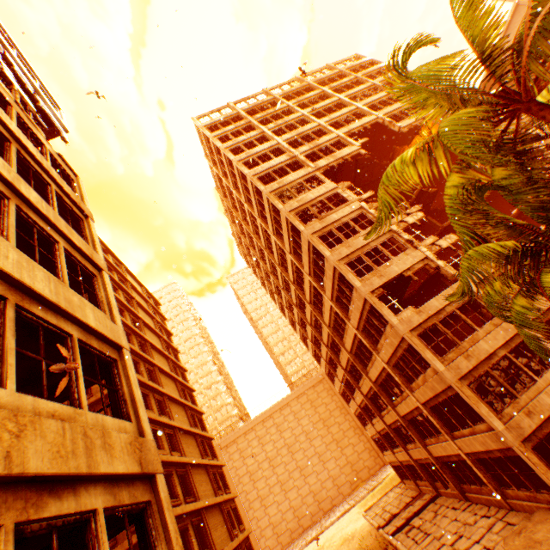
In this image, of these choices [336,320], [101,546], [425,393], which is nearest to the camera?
[101,546]

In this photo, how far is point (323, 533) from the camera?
35.4 m

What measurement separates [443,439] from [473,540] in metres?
4.57

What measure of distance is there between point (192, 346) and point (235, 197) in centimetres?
5336

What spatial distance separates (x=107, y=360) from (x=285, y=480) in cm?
5396

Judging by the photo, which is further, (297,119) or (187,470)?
(297,119)

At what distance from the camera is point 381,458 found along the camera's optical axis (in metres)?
47.8

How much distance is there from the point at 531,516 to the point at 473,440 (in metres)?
3.09

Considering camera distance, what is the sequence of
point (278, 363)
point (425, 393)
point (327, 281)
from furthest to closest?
point (278, 363) → point (327, 281) → point (425, 393)

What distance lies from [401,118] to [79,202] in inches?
1171

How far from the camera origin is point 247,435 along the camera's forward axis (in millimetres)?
52594

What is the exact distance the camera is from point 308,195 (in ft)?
72.7

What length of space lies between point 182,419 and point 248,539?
41.5ft

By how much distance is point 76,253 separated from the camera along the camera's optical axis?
755 cm

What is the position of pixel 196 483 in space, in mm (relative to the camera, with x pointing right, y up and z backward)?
(-6148, -16293, -21500)

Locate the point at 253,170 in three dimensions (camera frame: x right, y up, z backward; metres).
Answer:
(-1.92, 9.52, -25.08)

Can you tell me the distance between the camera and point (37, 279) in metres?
4.96

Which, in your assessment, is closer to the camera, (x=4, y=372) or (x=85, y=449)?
(x=4, y=372)

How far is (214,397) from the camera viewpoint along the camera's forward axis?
218 feet

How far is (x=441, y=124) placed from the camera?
16.8ft

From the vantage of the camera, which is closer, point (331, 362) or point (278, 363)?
point (331, 362)

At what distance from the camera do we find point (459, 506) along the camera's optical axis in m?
18.0

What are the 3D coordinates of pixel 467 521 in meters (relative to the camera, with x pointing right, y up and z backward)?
(10.81, -13.86, -15.48)
